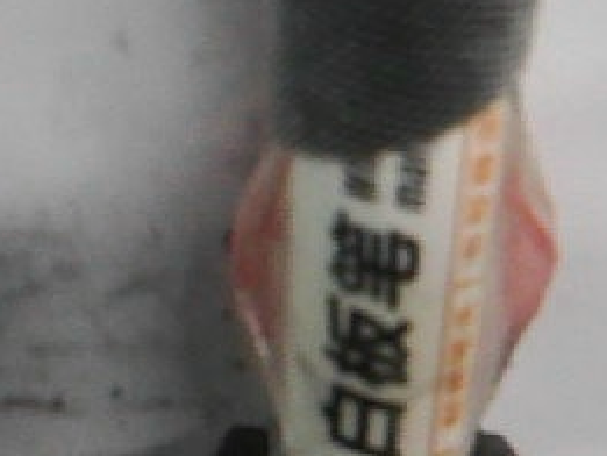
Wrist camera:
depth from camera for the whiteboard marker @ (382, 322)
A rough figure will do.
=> 88 millimeters
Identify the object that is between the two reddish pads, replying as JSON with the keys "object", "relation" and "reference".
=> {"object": "marker", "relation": "between", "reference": "two reddish pads"}
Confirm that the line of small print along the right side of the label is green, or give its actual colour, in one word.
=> Orange
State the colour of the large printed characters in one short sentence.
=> The large printed characters are black.
